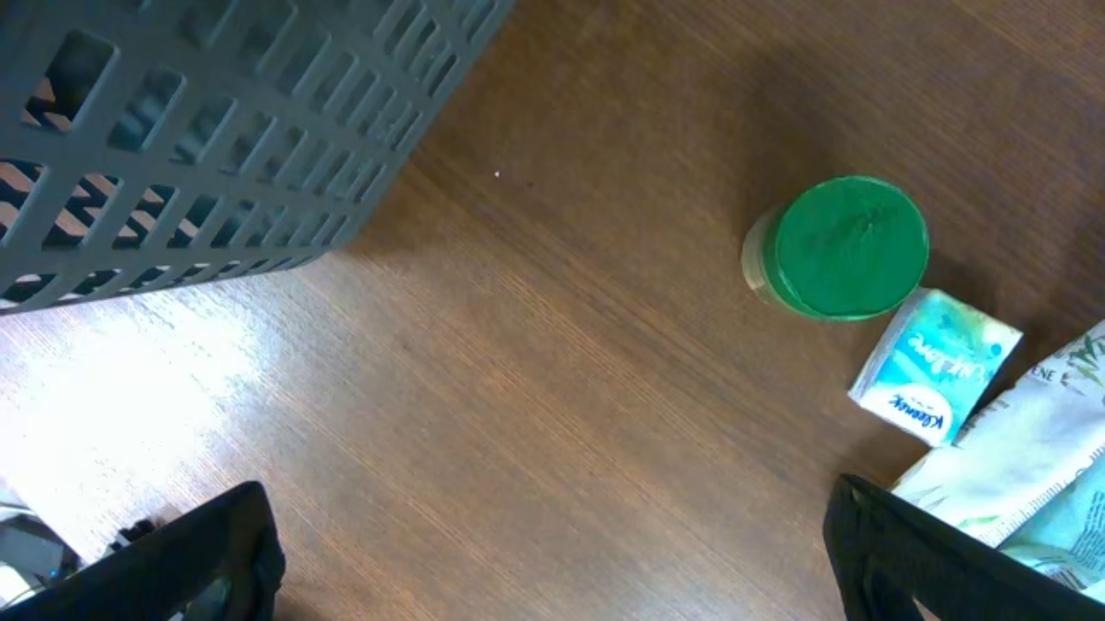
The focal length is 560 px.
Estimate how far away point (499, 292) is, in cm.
36.3
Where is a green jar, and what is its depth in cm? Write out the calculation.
Location: (834, 252)
Endpoints: (835, 180), (835, 319)
Size in pixels = 319 - 180 = 139 px
Real size: about 6.3 cm
Distance = focal length * real size / size in pixels = 560 * 6.3 / 139 = 25.4 cm
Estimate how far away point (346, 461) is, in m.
0.38
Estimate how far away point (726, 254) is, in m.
0.34
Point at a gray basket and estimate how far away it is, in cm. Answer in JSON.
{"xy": [216, 119], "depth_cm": 18.9}
